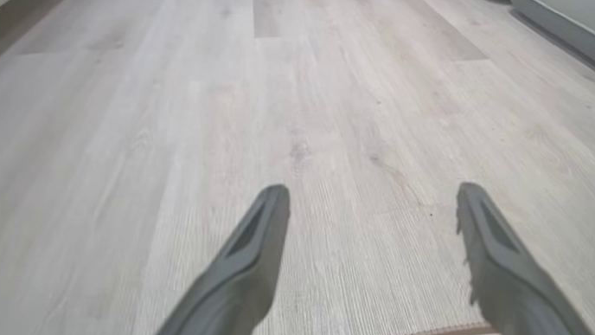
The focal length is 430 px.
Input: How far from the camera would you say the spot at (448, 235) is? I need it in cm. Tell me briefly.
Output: The z-distance from the camera to the spot at (448, 235) is 72.3 centimetres.
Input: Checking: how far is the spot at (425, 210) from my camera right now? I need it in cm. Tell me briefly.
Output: The estimated depth of the spot at (425, 210) from the camera is 77.6 centimetres.
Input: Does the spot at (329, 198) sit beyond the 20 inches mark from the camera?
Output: Yes
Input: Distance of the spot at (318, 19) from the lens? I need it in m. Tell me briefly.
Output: From the viewpoint of this photo, the spot at (318, 19) is 1.686 metres away.
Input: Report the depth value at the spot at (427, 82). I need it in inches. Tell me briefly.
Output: The spot at (427, 82) lies at roughly 46.9 inches from the camera.
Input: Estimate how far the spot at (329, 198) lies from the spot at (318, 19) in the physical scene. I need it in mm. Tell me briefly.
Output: Between the spot at (318, 19) and the spot at (329, 198), the distance is 1076 millimetres.
